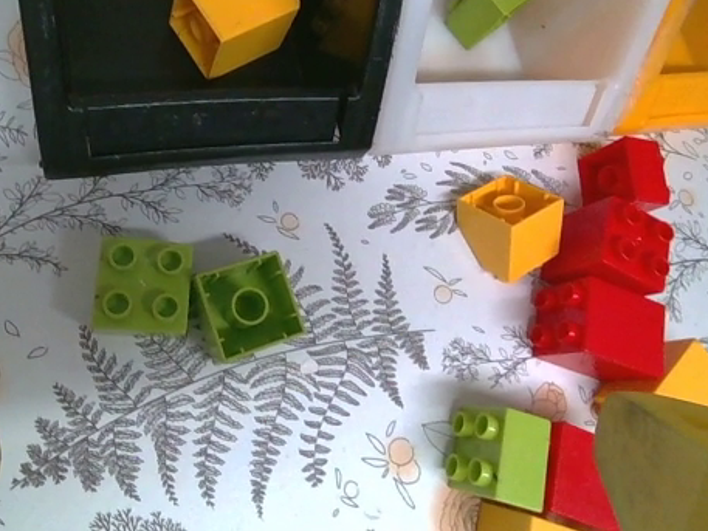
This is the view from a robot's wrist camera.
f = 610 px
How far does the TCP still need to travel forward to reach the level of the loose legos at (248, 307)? Around 0.110 m forward.
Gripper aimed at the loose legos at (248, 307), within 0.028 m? no
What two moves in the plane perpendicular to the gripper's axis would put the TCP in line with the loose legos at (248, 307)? You'd move 0.015 m left and 0.056 m down.
